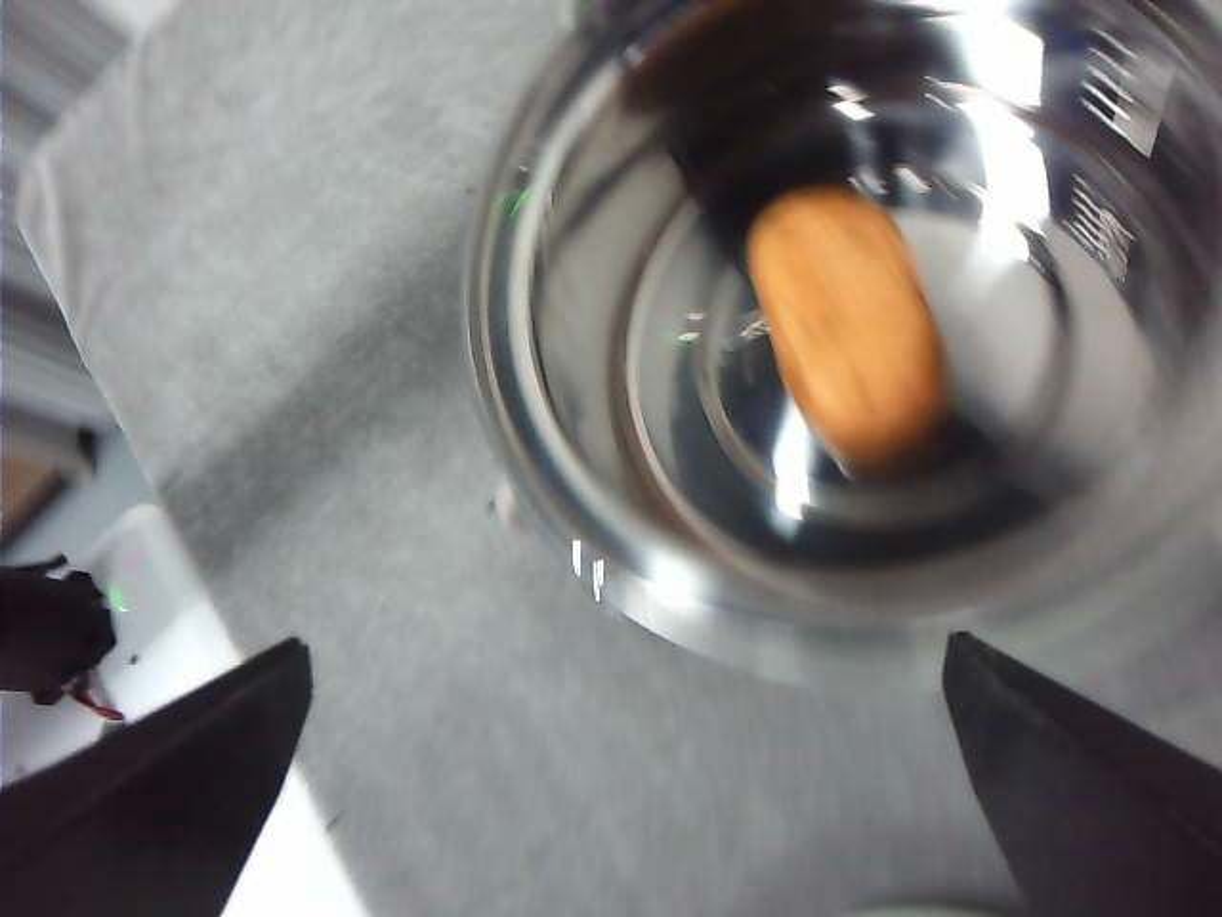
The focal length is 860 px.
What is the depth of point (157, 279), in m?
0.546
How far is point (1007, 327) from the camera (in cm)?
32.5
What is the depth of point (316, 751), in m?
0.412
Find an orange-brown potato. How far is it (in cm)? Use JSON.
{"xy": [846, 325], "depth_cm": 26.9}
